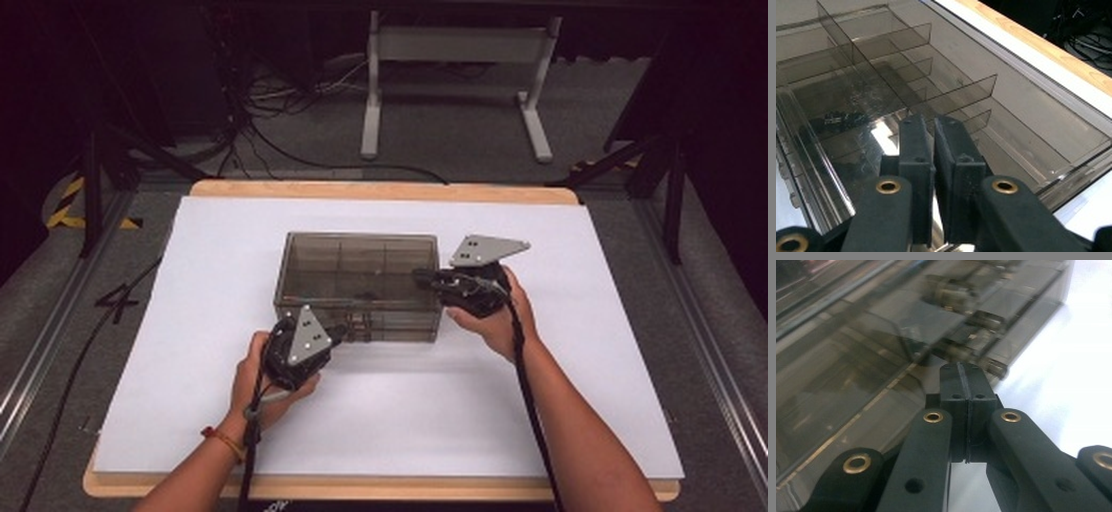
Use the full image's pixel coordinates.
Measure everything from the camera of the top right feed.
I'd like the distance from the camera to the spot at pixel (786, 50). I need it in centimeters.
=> Its depth is about 23.6 centimeters.
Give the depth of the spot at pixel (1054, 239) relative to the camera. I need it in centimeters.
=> Roughly 5.7 centimeters from the viewpoint.
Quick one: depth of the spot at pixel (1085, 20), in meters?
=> I'd say 1.822 meters.
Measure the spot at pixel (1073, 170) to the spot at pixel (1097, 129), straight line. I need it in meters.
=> Around 0.043 meters.
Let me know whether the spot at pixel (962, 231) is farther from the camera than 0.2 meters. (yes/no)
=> No.
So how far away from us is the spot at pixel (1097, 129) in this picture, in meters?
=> Maybe 0.139 meters.
